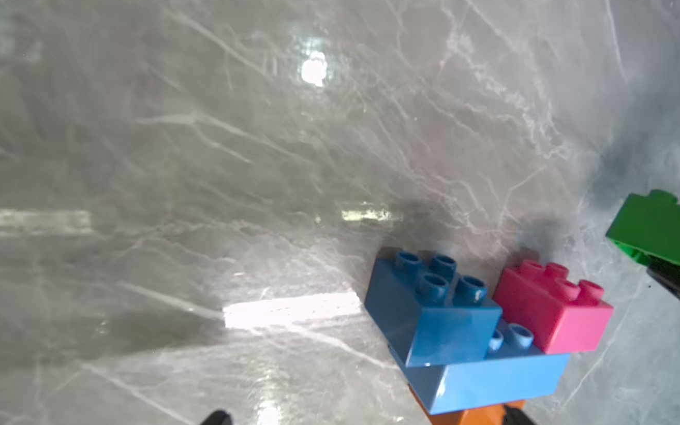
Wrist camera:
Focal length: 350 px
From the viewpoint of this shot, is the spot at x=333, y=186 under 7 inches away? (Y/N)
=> Y
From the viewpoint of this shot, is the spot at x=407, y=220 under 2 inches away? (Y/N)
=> N
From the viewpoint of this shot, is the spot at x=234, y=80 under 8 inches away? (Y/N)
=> Y
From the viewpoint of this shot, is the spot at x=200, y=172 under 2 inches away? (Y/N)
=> N
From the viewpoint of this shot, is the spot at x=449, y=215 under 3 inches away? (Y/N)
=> N
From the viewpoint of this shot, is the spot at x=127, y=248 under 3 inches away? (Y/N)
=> N
